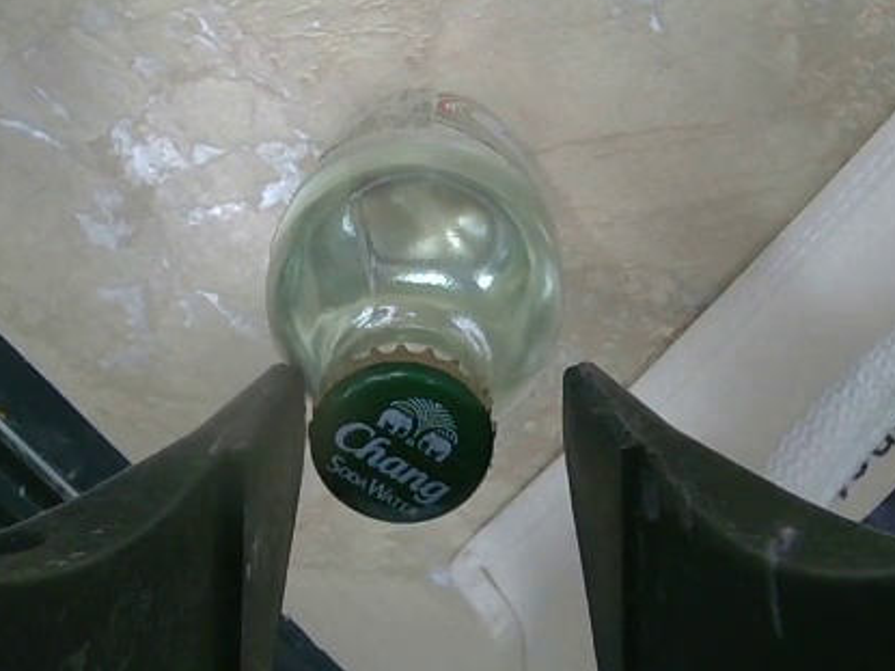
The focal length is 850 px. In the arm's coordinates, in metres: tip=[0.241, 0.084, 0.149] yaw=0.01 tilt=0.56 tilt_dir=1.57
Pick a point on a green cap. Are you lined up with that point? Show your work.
Green cap: pixel (400, 439)
Going straight down, the gripper lands at: (432, 377)
Offset right in the image ≈ -0.005 m
Offset up in the image ≈ 0.003 m
Image right, in the arm's axes = (cos(yaw), sin(yaw)) = (cos(0.01), sin(0.01)) = (1.000, 0.010)
Image up, in the arm's axes = (-sin(yaw), cos(yaw)) = (-0.010, 1.000)
Move = offset right × image right + offset up × image up = -0.005 × (1.000, 0.010) + 0.003 × (-0.010, 1.000) = (-0.005, 0.003) m
Goal = tip + move = (0.241, 0.084) + (-0.005, 0.003) = (0.236, 0.087) m
Distance to move = √((-0.005)² + 0.003²) = 0.006 m
Lined up (within 0.02 m)? 0.006 < 0.02, so yes
